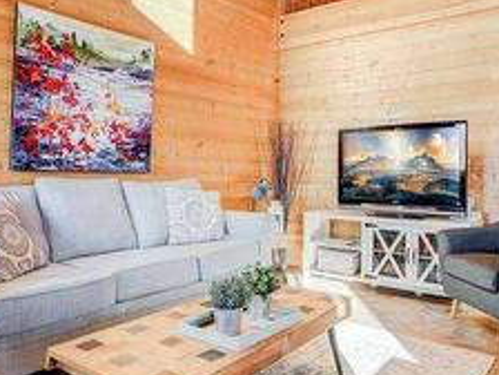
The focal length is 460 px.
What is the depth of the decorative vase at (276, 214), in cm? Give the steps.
Endpoints: (275, 199), (277, 233)
Actual size ≈ 31.8 cm
Size in pixels = √((277 - 275)² + (233 - 199)²) = 34 px
Distance from the camera = focal length × actual size / size in pixels = 460 × 31.8 / 34 = 430.2 cm
